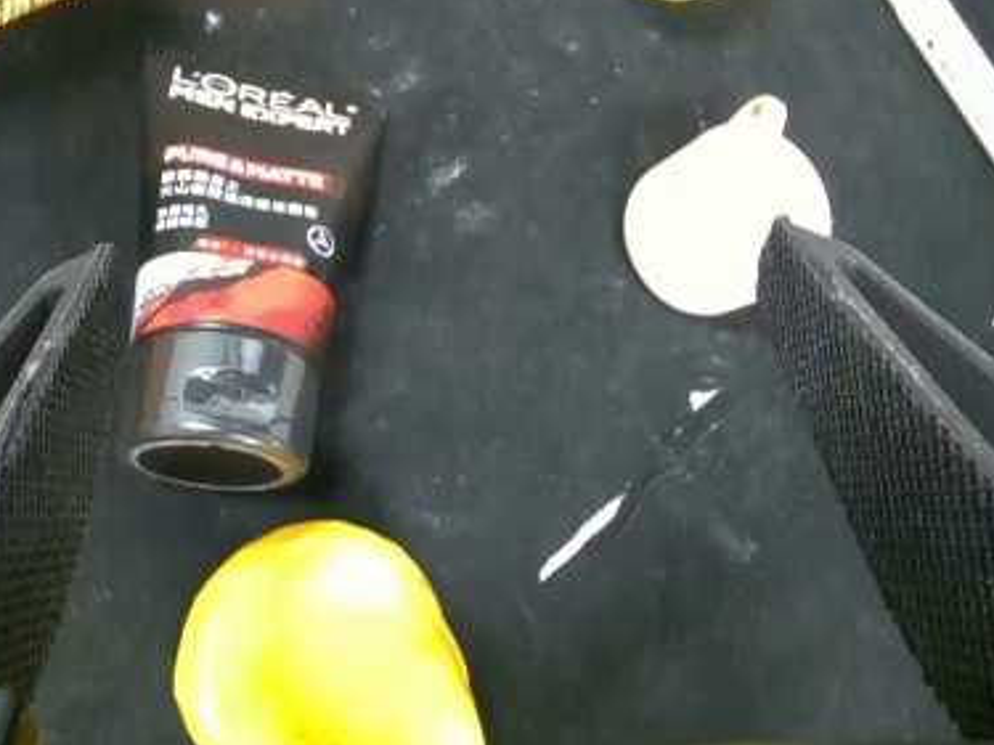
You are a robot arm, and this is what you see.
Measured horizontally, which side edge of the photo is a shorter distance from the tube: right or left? Left
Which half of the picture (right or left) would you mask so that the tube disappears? Left
